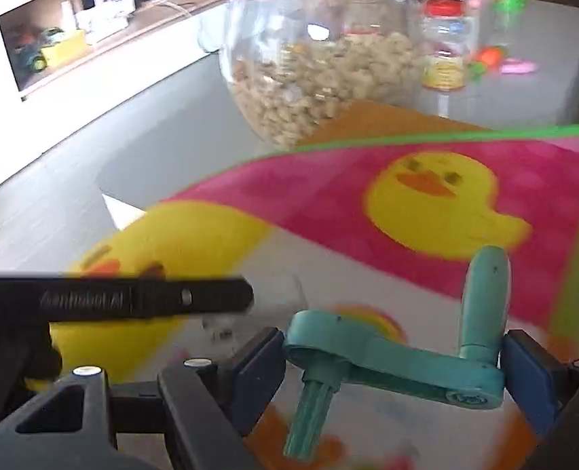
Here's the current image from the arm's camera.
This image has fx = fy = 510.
**Between the surface at (332, 165) and the surface at (138, 10), what's the distance in inches?**
The vector from the surface at (332, 165) to the surface at (138, 10) has a length of 86.5 inches.

**Distance of the surface at (332, 165) from the lens in inches?**
The surface at (332, 165) sits 16.5 inches from the camera.

**How far away from the viewer does the surface at (231, 68) sit in inches?**
Judging by eye, the surface at (231, 68) is 26.0 inches from the camera.

